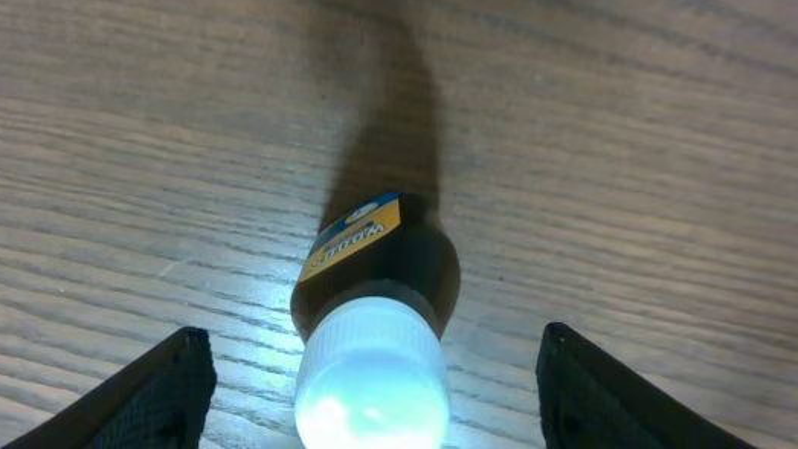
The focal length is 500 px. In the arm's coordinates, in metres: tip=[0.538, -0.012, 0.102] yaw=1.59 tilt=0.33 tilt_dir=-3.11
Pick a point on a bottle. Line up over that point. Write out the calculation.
Bottle: at (386, 370)
Where the gripper would land: (358, 350)
Gap right in the picture ≈ 0.005 m
Gap up in the picture ≈ -0.002 m
Picture right, in the arm's axes = (cos(yaw), sin(yaw)) = (cos(1.59), sin(1.59)) = (-0.019, 1.000)
Picture up, in the arm's axes = (-sin(yaw), cos(yaw)) = (-1.000, -0.019)
Move = gap right · picture right + gap up · picture up = 0.005 · (-0.019, 1.000) + (-0.002) · (-1.000, -0.019) = (0.002, 0.005) m
Goal = tip + move = (0.538, -0.012) + (0.002, 0.005) = (0.540, -0.007) m
Distance to move = √(0.002² + 0.005²) = 0.005 m
Lined up before the move (within 0.02 m)? 0.005 < 0.02, so yes
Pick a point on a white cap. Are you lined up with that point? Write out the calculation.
White cap: at (370, 402)
Where the gripper would land: (358, 350)
Gap right in the picture ≈ 0.002 m
Gap up in the picture ≈ -0.008 m
Picture right, in the arm's axes = (cos(yaw), sin(yaw)) = (cos(1.59), sin(1.59)) = (-0.019, 1.000)
Picture up, in the arm's axes = (-sin(yaw), cos(yaw)) = (-1.000, -0.019)
Move = gap right · picture right + gap up · picture up = 0.002 · (-0.019, 1.000) + (-0.008) · (-1.000, -0.019) = (0.008, 0.002) m
Goal = tip + move = (0.538, -0.012) + (0.008, 0.002) = (0.546, -0.010) m
Distance to move = √(0.008² + 0.002²) = 0.008 m
Lined up (within 0.02 m)? 0.008 < 0.02, so yes
